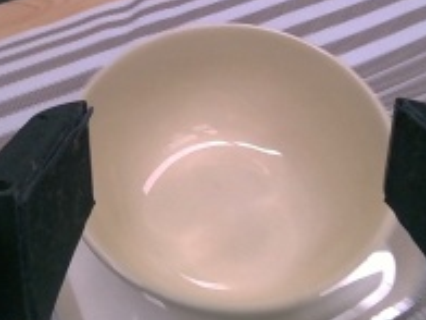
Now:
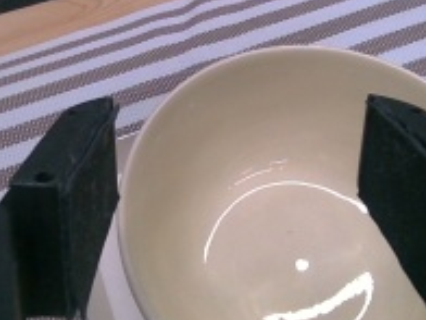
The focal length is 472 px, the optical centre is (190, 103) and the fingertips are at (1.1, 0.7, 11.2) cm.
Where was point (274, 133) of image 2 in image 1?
[200, 100]
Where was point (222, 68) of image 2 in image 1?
[153, 45]
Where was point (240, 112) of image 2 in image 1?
[168, 81]
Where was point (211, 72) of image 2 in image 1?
[142, 49]
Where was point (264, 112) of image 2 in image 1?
[189, 81]
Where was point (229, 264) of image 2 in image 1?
[163, 213]
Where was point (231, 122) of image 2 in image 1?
[160, 90]
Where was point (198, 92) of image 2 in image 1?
[130, 68]
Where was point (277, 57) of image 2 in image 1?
[204, 36]
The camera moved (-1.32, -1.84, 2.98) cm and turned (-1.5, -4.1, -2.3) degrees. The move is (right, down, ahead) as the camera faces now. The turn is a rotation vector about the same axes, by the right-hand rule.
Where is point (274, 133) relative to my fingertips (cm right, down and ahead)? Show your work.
Same point in image 1: (200, 100)
Lens distortion: small
Corrected for the turn = (200, 100) rotated by (1.5, 4.1, 2.3) degrees = (234, 89)
Shift in y = 89 - 133 = -44 px
Pixels from centre = 89 - 103 = -14 px
Depth = (focal length · move down - pixels from centre · move ahead) / shift = (472 · (-1.84) - (-14) · 2.98) / (-44) = (-868.48 - (-41.72)) / (-44) = -826.76 / (-44) = 18.8 cm
Right of the camera = (x - centre x) · depth / focal length = (274 - 190) · 18.8 / 472 = 3.3 cm
Down from the camera = (y - centre y) · depth / focal length = (133 - 103) · 18.8 / 472 = 1.2 cm
Offset = (right, down, depth) - fingertips = (3.3, 1.2, 18.8) - (1.1, 0.7, 11.2) = (2.2, 0.5, 7.6) cm
Would closing now pinch that exact spot? no
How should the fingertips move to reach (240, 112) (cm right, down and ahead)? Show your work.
Same point in image 1: (168, 81)
Lens distortion: small
Corrected for the turn = (168, 81) rotated by (1.5, 4.1, 2.3) degrees = (203, 68)
Shift in y = 68 - 112 = -44 px
Pixels from centre = 68 - 103 = -35 px
Depth = (focal length · move down - pixels from centre · move ahead) / shift = (472 · (-1.84) - (-35) · 2.98) / (-44) = (-868.48 - (-104.3)) / (-44) = -764.18 / (-44) = 17.4 cm
Right of the camera = (x - centre x) · depth / focal length = (240 - 190) · 17.4 / 472 = 1.8 cm
Down from the camera = (y - centre y) · depth / focal length = (112 - 103) · 17.4 / 472 = 0.3 cm
Offset = (right, down, depth) - fingertips = (1.8, 0.3, 17.4) - (1.1, 0.7, 11.2) = (0.7, -0.4, 6.2) cm
Would closing now pinch that exact spot? no
